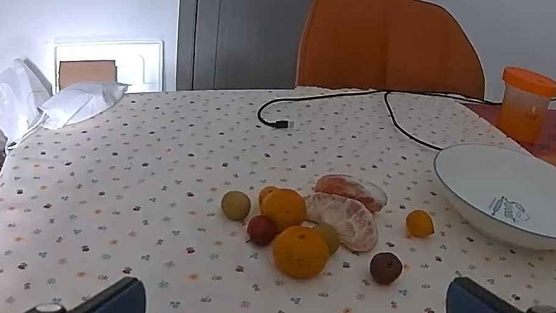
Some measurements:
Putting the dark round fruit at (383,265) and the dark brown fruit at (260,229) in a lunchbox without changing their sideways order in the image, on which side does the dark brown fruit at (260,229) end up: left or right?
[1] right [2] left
[2] left
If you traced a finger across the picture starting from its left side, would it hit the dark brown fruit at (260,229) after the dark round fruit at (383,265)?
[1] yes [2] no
[2] no
